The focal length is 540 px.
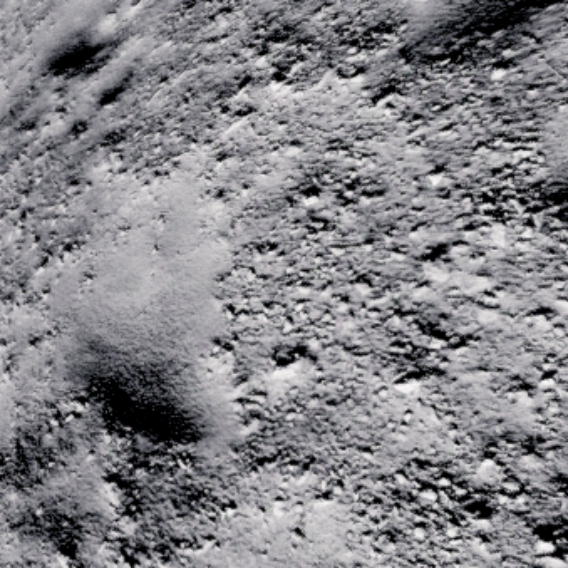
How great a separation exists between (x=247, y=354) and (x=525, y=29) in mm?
1830

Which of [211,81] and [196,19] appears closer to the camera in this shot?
[211,81]

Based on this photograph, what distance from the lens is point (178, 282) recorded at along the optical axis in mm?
2957

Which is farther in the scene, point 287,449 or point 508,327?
point 287,449

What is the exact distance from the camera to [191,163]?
10.9 feet

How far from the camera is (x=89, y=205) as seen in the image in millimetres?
3875

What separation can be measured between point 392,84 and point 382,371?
142cm

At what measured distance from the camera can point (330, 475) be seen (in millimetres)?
1980

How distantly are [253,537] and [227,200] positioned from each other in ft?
5.76

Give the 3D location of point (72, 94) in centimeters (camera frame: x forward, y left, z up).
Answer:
(506, 187, 165)

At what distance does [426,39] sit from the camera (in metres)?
2.66

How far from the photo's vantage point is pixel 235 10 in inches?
153

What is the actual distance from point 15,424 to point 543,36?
11.3ft

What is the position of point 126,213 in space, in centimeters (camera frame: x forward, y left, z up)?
(352, 100, 43)

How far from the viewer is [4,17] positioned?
782cm

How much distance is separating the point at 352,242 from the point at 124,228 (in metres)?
1.69

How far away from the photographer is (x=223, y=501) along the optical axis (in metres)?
2.20

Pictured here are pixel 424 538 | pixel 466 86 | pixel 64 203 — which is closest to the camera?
pixel 424 538

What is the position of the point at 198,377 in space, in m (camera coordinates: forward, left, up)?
(2.58, 0.41, -0.47)

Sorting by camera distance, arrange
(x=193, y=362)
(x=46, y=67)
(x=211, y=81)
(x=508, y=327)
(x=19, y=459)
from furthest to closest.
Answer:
1. (x=46, y=67)
2. (x=211, y=81)
3. (x=19, y=459)
4. (x=193, y=362)
5. (x=508, y=327)

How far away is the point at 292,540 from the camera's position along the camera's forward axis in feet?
6.41

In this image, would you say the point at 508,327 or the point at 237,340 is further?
the point at 237,340

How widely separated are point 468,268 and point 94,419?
209 cm
